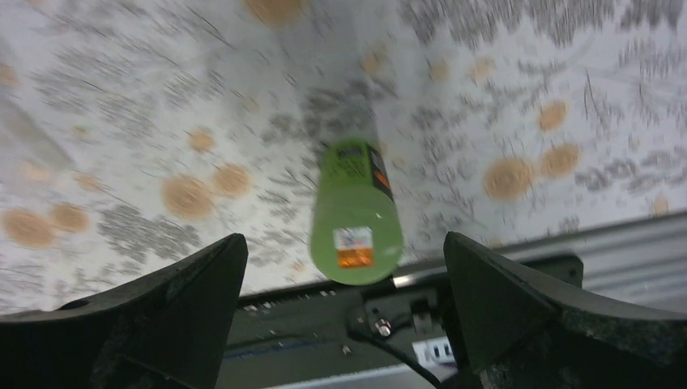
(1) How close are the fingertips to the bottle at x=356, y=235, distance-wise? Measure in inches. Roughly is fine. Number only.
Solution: 1
